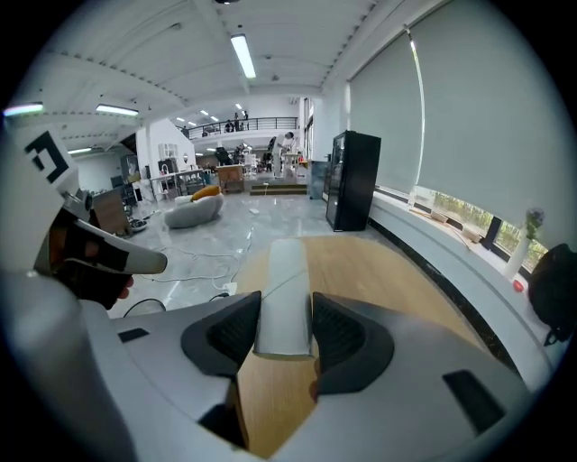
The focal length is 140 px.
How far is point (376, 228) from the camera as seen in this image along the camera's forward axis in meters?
1.505

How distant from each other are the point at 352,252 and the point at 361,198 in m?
1.136

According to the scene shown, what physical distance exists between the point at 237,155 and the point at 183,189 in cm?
242.8

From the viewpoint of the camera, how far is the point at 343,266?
1.119 ft

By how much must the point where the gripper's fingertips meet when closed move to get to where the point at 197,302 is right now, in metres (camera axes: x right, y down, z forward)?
(-0.524, 0.390, 0.550)

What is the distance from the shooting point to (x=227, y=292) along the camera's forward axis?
2.330 ft

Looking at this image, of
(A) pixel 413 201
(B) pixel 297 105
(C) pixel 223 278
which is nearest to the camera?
(C) pixel 223 278

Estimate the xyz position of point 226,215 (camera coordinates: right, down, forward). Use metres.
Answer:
(-0.934, -0.190, 1.967)

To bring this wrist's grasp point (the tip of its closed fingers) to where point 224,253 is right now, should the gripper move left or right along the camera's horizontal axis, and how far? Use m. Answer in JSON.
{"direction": "left", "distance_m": 0.546}

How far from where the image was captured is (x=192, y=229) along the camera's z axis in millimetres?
1532

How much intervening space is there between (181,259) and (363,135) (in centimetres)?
199.7

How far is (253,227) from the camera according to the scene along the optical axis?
1.573 metres

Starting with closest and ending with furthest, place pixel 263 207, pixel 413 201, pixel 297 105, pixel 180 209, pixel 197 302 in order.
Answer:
pixel 197 302
pixel 413 201
pixel 180 209
pixel 263 207
pixel 297 105

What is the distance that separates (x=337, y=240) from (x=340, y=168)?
3.522 ft

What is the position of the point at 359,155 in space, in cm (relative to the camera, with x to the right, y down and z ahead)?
(67.4, -68.2, 111.7)

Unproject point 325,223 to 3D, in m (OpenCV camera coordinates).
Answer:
(0.480, -0.055, 1.690)

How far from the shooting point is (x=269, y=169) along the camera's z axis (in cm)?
725.9

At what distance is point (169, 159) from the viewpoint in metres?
3.293

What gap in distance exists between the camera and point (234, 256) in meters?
1.079

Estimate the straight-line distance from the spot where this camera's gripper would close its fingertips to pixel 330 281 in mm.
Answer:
228

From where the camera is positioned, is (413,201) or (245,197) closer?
(413,201)

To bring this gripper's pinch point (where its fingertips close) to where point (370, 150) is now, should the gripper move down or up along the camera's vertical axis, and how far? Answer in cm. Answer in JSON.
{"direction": "up", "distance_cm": 79.8}

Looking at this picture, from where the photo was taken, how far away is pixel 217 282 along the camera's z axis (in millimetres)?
812

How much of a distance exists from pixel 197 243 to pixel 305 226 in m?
1.194

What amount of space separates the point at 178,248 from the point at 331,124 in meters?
3.585

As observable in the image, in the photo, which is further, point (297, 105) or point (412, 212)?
point (297, 105)

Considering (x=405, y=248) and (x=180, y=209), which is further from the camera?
(x=180, y=209)
